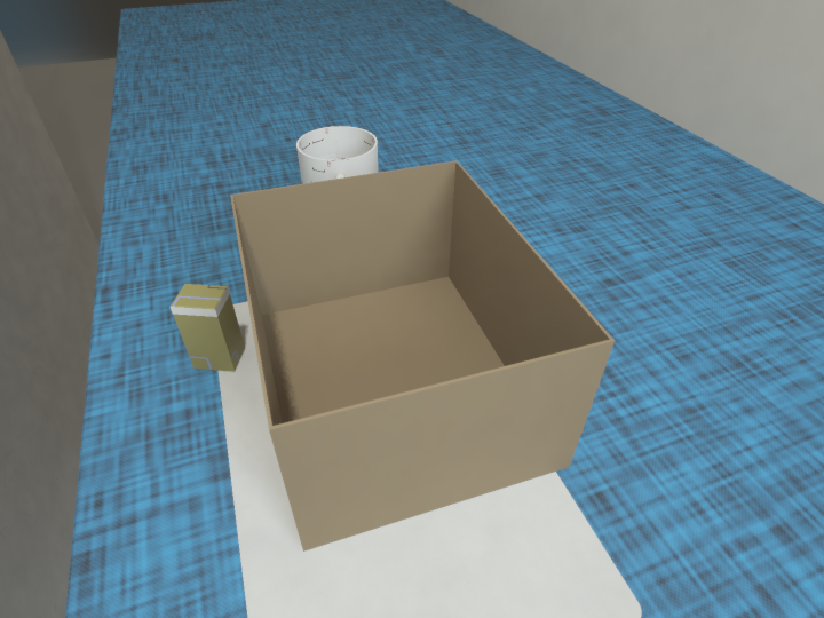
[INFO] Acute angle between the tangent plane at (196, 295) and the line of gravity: 90 deg
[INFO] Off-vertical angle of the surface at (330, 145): 0 deg
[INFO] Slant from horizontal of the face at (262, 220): 90 deg
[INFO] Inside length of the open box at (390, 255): 22 cm
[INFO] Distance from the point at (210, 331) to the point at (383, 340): 14 cm
